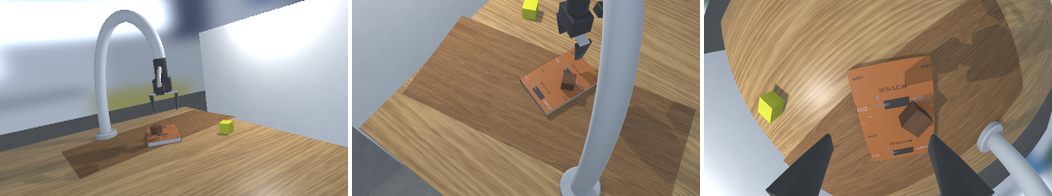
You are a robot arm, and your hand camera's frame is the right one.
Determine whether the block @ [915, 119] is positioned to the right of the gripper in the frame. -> Yes.
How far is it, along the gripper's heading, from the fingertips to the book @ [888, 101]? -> 93 mm.
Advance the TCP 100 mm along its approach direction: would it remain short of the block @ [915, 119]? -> No.
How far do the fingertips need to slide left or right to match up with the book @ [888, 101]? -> 12 mm right.
